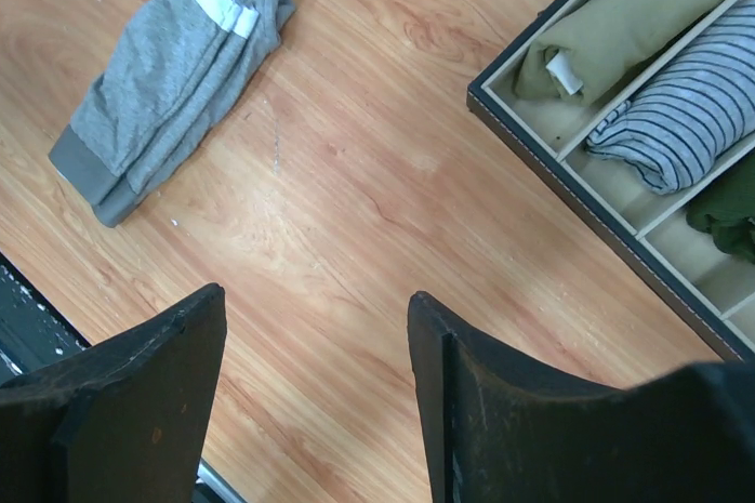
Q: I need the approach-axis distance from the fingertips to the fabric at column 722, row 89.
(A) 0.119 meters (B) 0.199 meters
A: A
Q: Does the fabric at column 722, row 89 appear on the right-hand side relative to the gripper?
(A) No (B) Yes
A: B
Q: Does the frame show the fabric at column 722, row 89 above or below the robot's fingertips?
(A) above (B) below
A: A
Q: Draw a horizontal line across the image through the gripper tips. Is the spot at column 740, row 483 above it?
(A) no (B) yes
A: A
